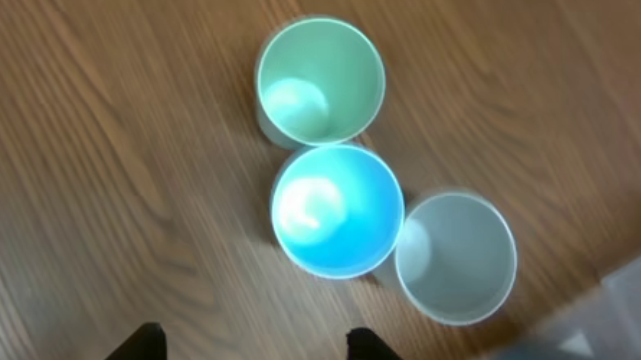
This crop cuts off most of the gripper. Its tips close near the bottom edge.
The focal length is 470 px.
Which way should I jog the tool to line it up with the blue bowl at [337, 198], left or right?
right

How much further along its pointing direction must the tool tip go to reach the level of the blue bowl (m)? No need to be exact.
0.23

